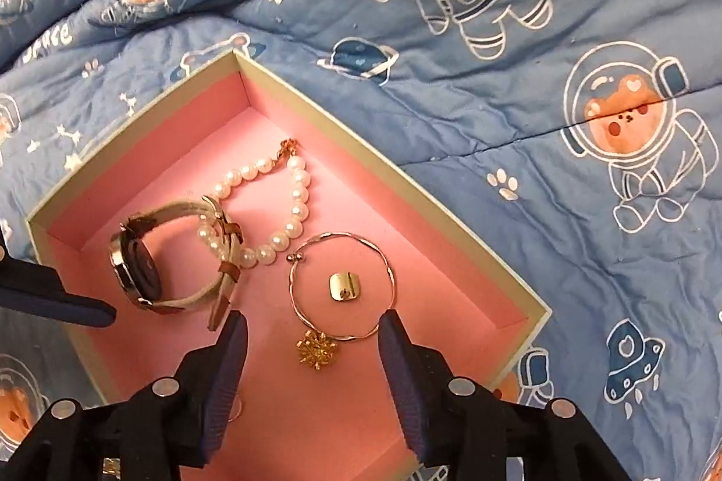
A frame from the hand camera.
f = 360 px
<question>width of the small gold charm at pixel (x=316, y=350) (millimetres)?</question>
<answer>17 millimeters</answer>
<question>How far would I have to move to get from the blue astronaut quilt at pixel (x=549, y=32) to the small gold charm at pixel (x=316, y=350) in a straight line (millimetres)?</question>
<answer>193 millimeters</answer>
